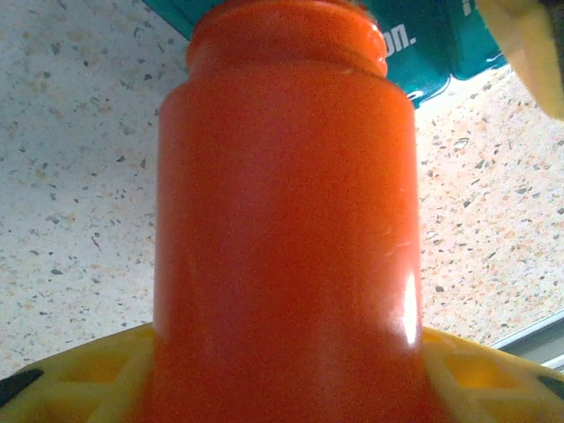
(1) I'm checking: the spot at pixel column 51, row 18 further than 4.6 cm from the camera?
Solution: Yes
(2) I'm checking: the spot at pixel column 545, row 124 further than 7 cm from the camera?
Solution: Yes
(3) I'm checking: the spot at pixel column 25, row 129 further than 7 cm from the camera?
Solution: Yes
(4) I'm checking: the spot at pixel column 136, row 309 further than 10 cm from the camera?
Solution: Yes
(5) I'm checking: the spot at pixel column 463, row 77 further than 7 cm from the camera?
Solution: Yes
(6) I'm checking: the spot at pixel column 158, row 109 further than 4.9 cm from the camera?
Solution: Yes
